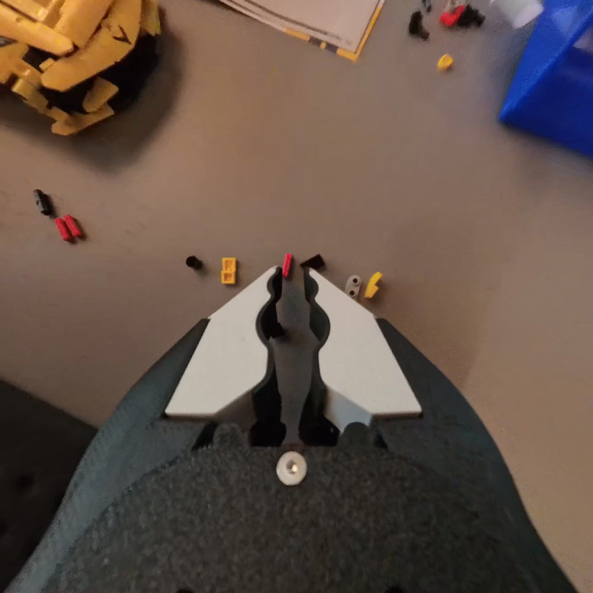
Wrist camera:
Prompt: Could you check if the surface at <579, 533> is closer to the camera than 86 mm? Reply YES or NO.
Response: NO

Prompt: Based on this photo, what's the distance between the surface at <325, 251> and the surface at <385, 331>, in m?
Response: 0.085

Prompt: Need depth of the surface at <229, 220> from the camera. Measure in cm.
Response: 16.3

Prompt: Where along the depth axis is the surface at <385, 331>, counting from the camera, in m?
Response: 0.089

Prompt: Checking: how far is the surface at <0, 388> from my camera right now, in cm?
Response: 14.3

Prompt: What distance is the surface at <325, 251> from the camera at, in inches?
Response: 6.4

